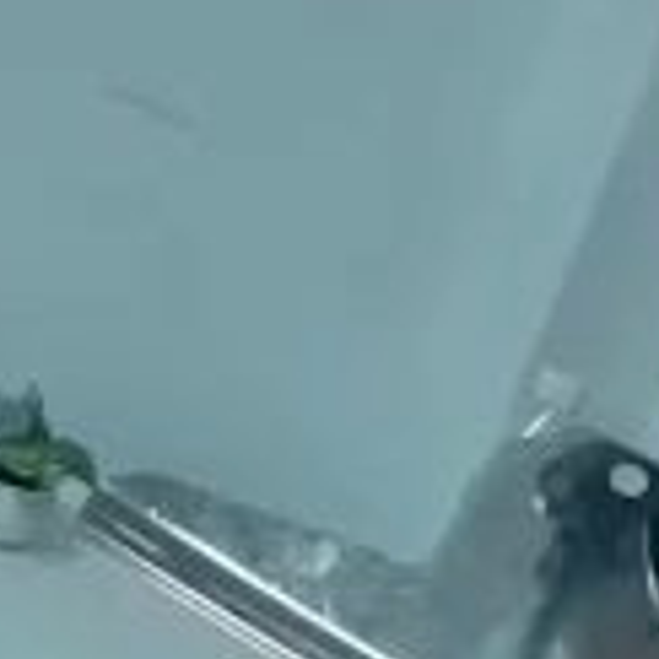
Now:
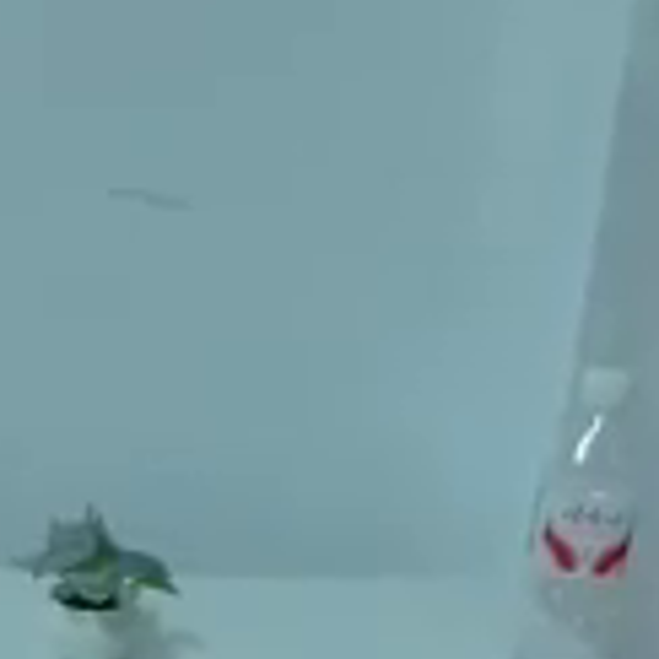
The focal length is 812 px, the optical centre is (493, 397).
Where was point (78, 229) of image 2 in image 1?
[80, 119]
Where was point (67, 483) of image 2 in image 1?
[12, 359]
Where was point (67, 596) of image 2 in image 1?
out of view
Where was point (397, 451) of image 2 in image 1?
[333, 413]
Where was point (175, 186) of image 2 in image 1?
[185, 103]
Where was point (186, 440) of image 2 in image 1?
[132, 352]
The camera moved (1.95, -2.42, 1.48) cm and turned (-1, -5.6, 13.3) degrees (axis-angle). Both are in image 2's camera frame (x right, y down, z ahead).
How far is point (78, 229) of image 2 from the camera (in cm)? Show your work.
Same point in image 1: (80, 119)
Lens distortion: too large to triangulate
Depth by eye: about 64.7 cm
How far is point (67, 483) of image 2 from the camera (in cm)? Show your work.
Same point in image 1: (12, 359)
Lens distortion: too large to triangulate
Depth by eye: about 66.7 cm
